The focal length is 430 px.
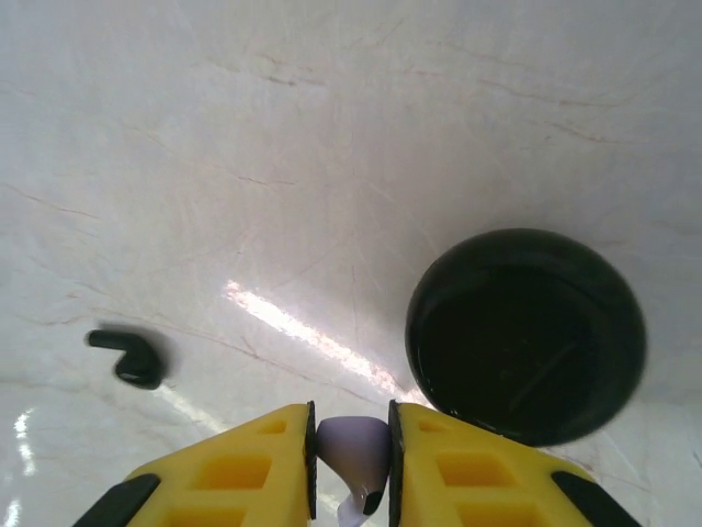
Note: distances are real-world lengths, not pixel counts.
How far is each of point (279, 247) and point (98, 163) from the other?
0.221ft

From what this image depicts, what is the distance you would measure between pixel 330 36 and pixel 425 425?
0.091 m

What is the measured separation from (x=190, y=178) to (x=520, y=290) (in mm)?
95

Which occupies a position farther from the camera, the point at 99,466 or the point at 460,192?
the point at 99,466

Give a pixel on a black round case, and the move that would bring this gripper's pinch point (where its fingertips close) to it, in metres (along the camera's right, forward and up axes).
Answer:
[527, 335], offset (0.036, -0.004, 0.021)

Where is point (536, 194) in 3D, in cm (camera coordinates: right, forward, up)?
(4.4, 9.8, 1.6)

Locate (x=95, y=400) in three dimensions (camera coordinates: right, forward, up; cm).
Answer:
(-9.6, 16.4, -5.2)

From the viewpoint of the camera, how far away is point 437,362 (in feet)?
0.315

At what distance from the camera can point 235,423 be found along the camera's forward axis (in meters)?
0.143

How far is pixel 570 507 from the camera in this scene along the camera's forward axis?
53 millimetres

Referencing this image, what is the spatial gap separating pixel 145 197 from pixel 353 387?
8.6 centimetres

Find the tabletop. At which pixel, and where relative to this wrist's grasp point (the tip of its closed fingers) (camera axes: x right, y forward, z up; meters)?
(329, 165), offset (-0.006, 0.019, 0.061)

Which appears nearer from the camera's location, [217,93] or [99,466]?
[217,93]

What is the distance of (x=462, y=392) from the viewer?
9.6 centimetres

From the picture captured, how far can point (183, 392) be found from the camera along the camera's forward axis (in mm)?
148

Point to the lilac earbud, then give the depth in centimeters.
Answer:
(353, 452), 8.4 centimeters

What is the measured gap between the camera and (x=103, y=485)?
0.573ft

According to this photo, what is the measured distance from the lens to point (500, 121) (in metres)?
0.097

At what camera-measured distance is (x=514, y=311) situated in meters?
0.088

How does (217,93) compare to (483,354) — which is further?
(217,93)
